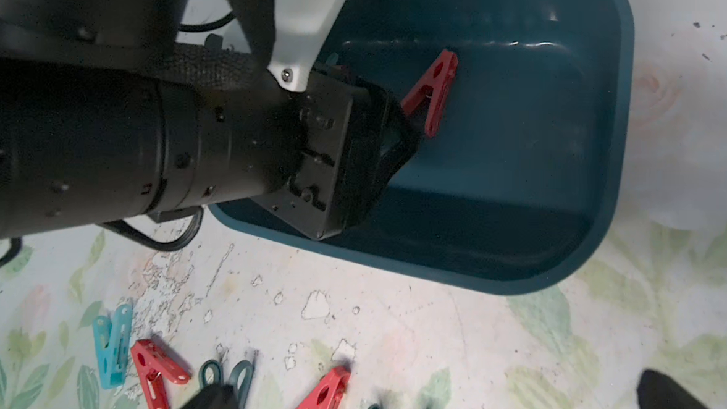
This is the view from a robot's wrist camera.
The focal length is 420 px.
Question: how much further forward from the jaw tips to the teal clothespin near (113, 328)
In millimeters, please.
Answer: 175 millimeters

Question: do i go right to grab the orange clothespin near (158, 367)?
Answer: nope

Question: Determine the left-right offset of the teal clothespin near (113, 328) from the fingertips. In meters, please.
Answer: 0.251 meters to the left

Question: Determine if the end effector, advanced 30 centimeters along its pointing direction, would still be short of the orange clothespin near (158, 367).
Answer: nope

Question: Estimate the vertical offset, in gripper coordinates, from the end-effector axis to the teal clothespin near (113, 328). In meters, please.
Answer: 0.173 meters down

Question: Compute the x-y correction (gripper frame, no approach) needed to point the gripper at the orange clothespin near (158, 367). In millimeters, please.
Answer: 196 millimeters to the left, 174 millimeters down

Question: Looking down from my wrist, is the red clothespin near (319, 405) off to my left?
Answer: yep

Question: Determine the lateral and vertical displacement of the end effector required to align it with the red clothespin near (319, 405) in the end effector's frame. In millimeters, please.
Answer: 66 millimeters to the left, 150 millimeters down

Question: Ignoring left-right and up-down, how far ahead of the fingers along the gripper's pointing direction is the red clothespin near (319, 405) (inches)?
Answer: 3.9 inches

